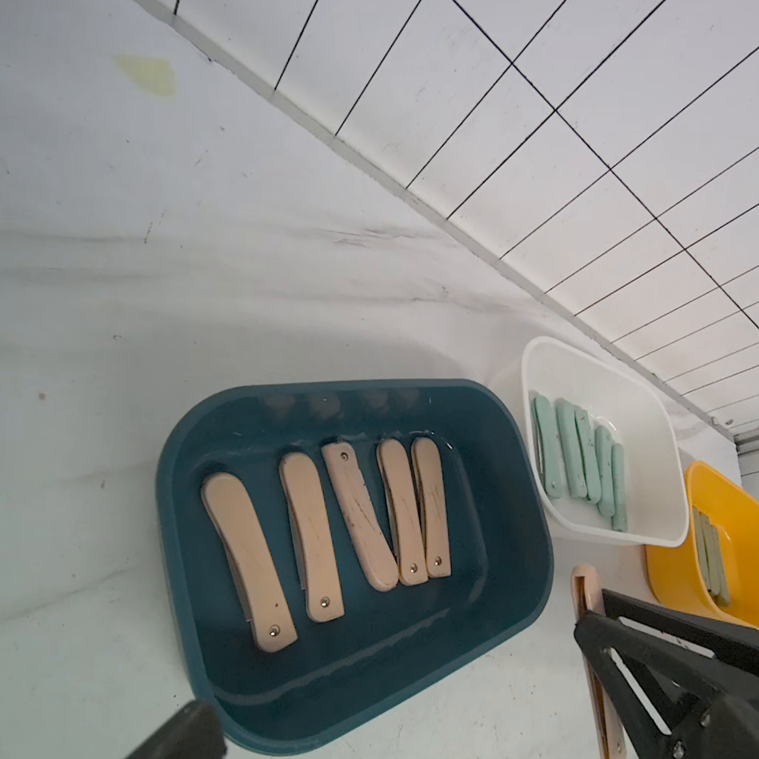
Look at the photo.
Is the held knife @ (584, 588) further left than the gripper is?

no

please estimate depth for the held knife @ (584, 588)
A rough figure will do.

27 cm

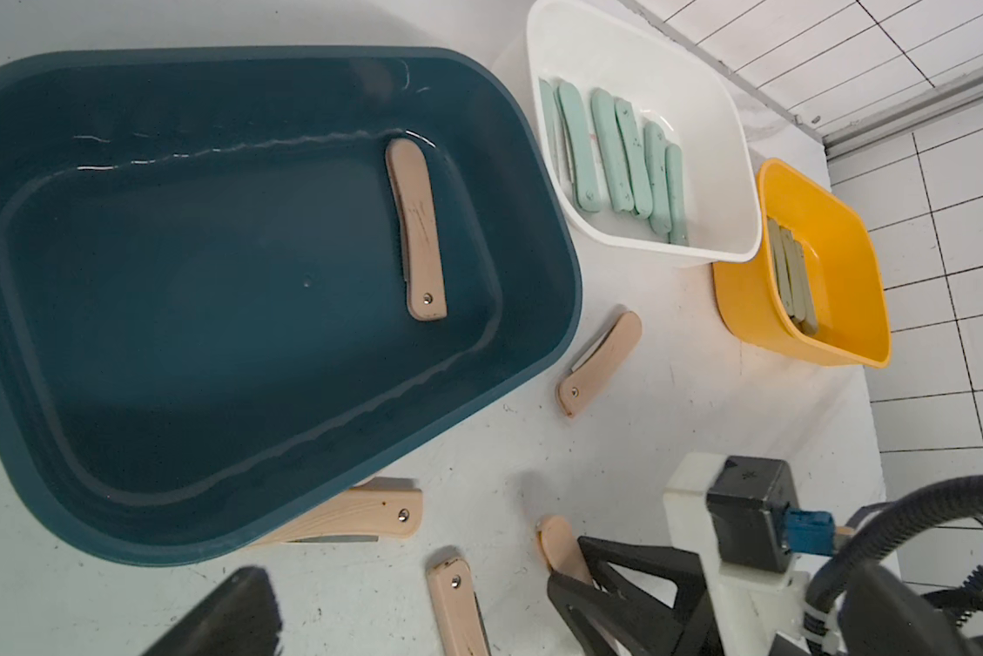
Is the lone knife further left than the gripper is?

yes

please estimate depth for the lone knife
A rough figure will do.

32 cm

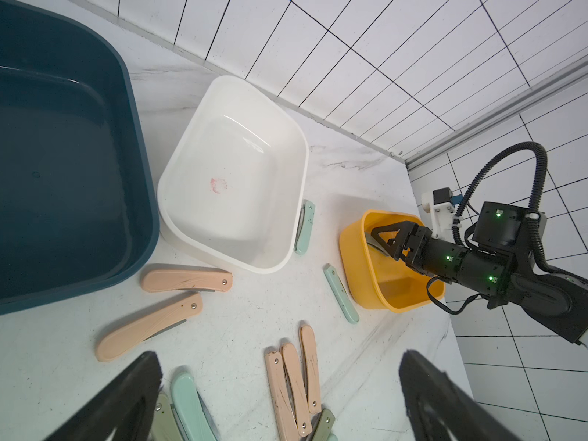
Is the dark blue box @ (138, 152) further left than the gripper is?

yes

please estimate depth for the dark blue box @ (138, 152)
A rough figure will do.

23 cm

